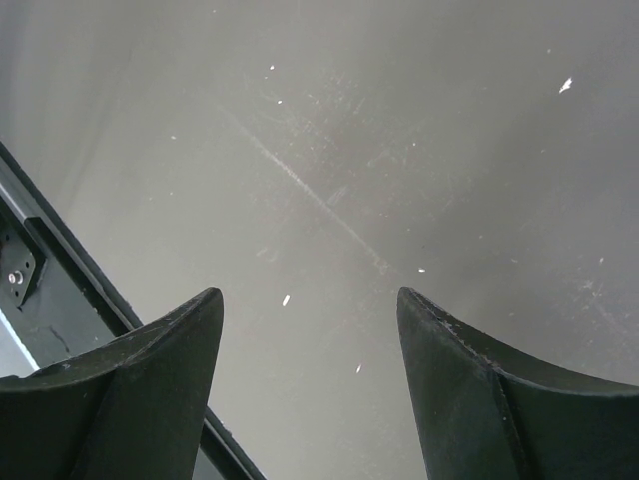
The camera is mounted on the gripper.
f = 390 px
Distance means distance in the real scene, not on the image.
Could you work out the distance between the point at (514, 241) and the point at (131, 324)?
Close to 12.0in.
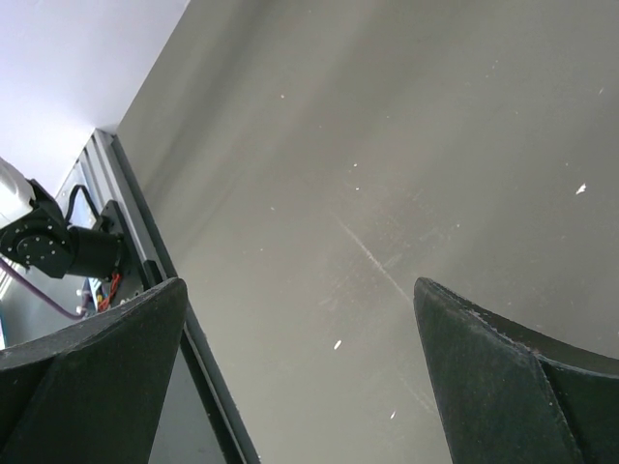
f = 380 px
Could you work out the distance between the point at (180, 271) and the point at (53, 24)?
Close to 17.9in.
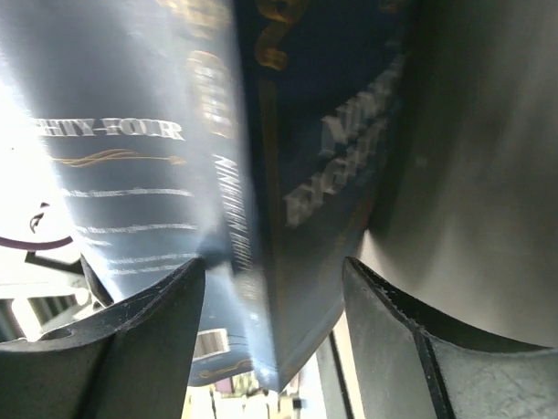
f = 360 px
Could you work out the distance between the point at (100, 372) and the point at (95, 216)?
Close to 3.3in.
